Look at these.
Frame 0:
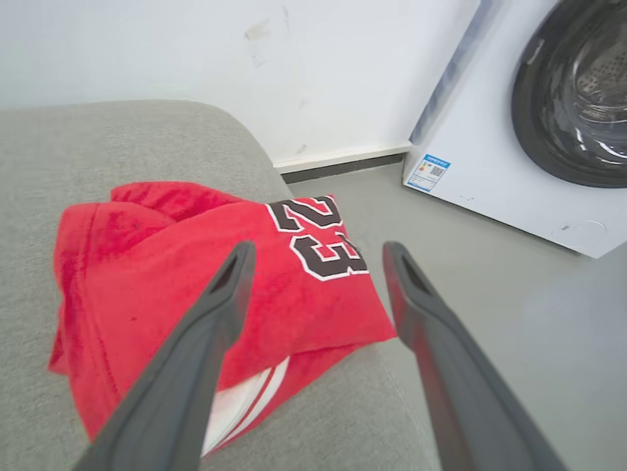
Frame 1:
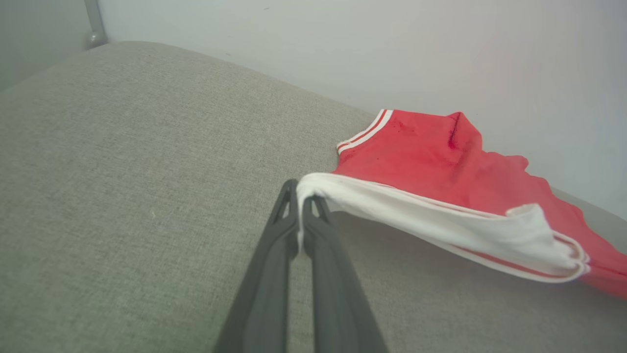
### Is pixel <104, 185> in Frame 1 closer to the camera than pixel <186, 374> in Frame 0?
No.

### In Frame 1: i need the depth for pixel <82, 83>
23.6 cm.

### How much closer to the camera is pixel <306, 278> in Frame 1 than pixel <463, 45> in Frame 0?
53.4 cm.

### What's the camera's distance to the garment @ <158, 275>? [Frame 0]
18.7 cm.

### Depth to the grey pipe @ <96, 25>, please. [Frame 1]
49.2 cm.

